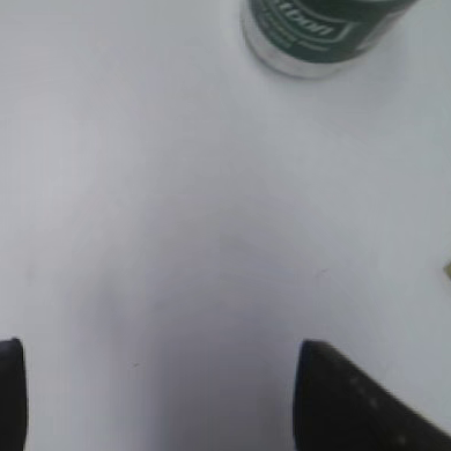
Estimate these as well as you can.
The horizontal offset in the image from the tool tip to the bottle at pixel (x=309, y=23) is 2.0 inches right.
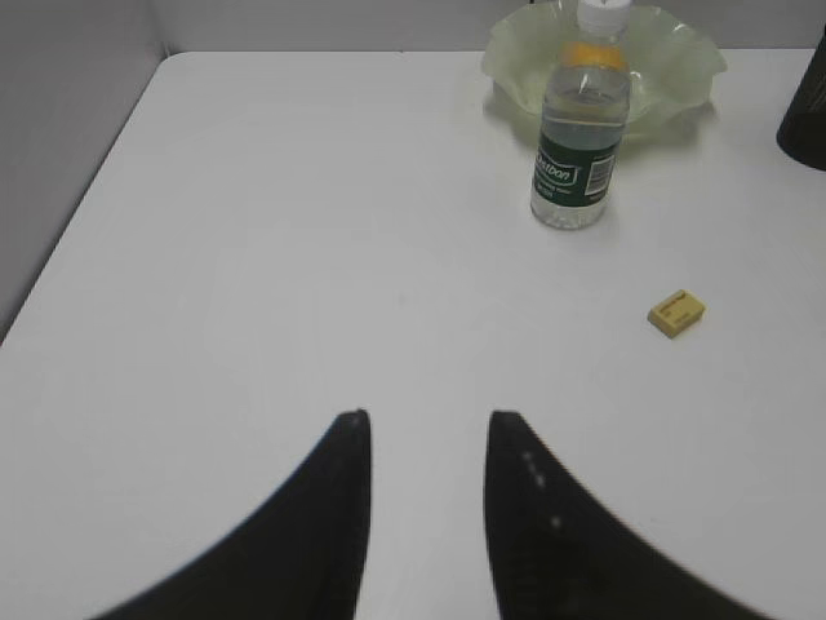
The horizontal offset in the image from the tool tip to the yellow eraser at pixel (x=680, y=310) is 7.0 inches right.
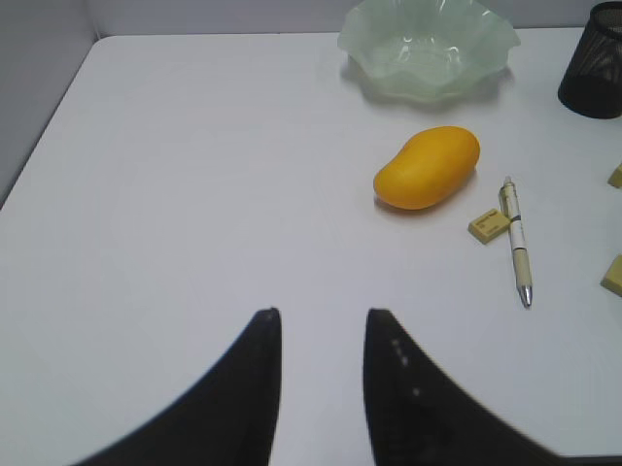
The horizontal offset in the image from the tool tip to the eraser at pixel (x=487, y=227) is 6.1 inches right.
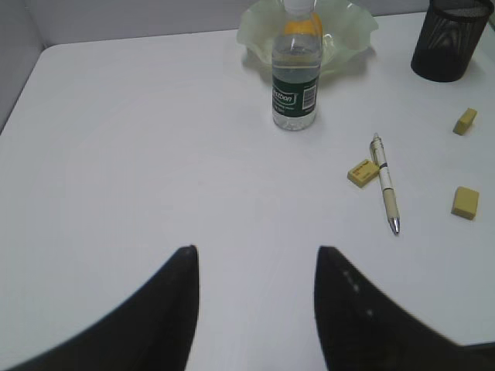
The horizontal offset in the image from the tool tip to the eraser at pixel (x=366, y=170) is 5.3 inches right.
